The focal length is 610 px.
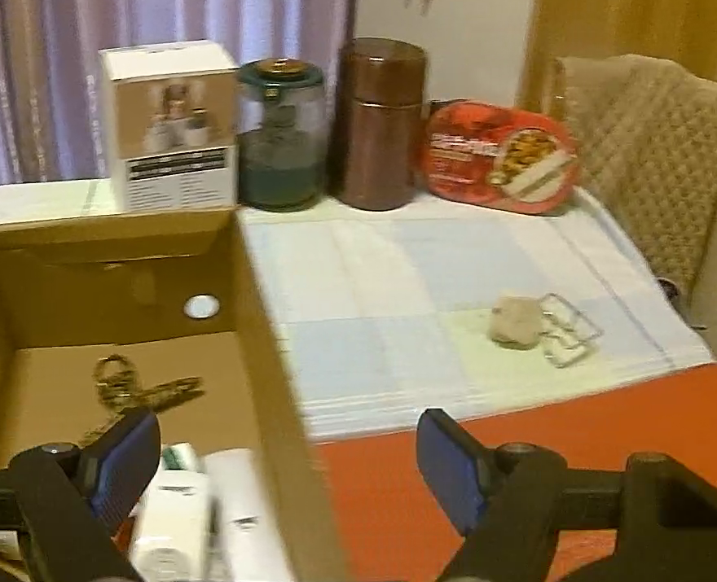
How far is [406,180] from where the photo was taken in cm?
74.8

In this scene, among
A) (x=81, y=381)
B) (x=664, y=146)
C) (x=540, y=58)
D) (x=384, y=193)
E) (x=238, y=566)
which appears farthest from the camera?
(x=664, y=146)

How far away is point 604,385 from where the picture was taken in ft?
1.749

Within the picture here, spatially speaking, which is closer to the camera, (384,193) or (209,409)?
(209,409)

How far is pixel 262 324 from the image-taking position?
0.388 metres

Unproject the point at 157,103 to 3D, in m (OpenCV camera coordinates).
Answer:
(-0.200, -0.190, 0.569)

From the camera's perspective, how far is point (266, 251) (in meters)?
0.647

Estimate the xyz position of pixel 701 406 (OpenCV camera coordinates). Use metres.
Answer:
(0.336, 0.113, 0.517)

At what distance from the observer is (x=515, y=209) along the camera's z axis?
2.530 ft

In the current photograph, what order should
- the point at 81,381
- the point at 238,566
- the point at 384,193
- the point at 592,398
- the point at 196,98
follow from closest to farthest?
the point at 238,566 < the point at 81,381 < the point at 592,398 < the point at 196,98 < the point at 384,193

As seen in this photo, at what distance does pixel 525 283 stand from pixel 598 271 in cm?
11.1

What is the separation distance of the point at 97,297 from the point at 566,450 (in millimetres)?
405

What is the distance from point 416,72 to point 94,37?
3.392 ft

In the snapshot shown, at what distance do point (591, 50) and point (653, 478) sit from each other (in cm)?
88.8

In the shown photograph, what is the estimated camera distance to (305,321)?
0.563m

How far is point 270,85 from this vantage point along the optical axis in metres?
0.626

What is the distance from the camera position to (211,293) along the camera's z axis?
0.501m

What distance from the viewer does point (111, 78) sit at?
0.542 meters

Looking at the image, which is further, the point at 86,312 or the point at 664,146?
the point at 664,146

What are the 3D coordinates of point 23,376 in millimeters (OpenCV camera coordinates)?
(-278, 74, 451)

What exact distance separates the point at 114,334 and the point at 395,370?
0.245 metres

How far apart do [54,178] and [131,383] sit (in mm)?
1231

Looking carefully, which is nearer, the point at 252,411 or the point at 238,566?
the point at 238,566
